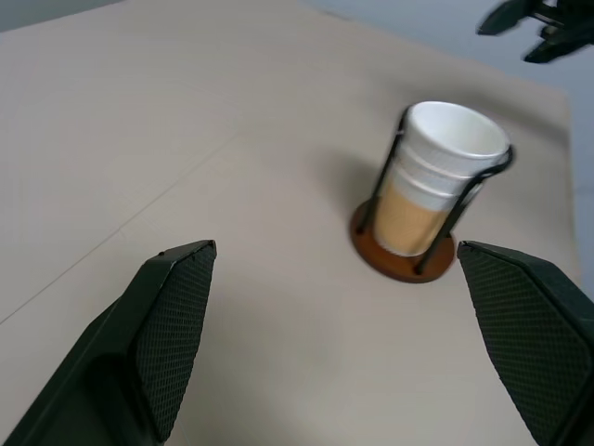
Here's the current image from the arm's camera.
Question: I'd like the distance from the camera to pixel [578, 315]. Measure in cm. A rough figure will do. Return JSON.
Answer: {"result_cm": 6}

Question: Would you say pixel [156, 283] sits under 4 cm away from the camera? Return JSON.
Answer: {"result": false}

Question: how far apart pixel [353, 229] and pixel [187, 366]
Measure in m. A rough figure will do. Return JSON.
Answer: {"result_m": 0.30}

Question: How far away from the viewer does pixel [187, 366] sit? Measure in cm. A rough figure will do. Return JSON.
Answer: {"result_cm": 8}

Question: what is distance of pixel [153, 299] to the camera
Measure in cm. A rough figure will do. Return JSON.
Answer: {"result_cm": 7}

